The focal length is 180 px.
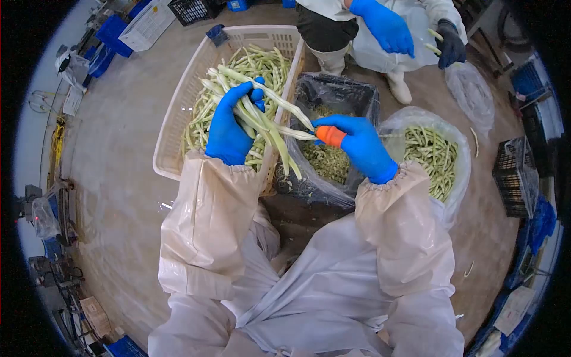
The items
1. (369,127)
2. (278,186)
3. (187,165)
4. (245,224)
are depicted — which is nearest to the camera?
(187,165)

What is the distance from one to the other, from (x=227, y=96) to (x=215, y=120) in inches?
1.53

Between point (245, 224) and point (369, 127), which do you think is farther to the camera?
point (245, 224)

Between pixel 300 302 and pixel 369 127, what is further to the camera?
pixel 300 302

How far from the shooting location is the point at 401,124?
580 millimetres

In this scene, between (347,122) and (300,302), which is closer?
(347,122)

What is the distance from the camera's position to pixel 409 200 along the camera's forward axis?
0.741 ft

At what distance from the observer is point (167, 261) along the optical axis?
0.692 feet

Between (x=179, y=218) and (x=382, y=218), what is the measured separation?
31.6 cm

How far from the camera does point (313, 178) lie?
1.704 feet

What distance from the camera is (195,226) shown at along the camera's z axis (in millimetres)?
222

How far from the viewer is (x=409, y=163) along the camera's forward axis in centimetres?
24.0

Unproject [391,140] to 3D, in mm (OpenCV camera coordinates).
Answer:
(389, -156, 618)

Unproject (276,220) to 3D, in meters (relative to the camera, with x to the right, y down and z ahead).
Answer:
(-0.057, 0.166, 0.736)

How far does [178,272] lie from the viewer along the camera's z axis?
20.7 cm

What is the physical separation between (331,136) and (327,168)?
39.6cm

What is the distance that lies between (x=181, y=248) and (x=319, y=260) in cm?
30.5

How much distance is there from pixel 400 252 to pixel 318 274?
0.174 meters

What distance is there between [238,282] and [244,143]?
286mm

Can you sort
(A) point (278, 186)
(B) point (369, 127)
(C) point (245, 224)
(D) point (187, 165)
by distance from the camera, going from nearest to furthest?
(D) point (187, 165), (B) point (369, 127), (C) point (245, 224), (A) point (278, 186)

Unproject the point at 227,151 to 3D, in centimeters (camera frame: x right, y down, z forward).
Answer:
(-8.7, -4.0, 23.9)

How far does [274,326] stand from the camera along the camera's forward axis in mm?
228

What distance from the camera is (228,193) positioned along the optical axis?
9.94 inches
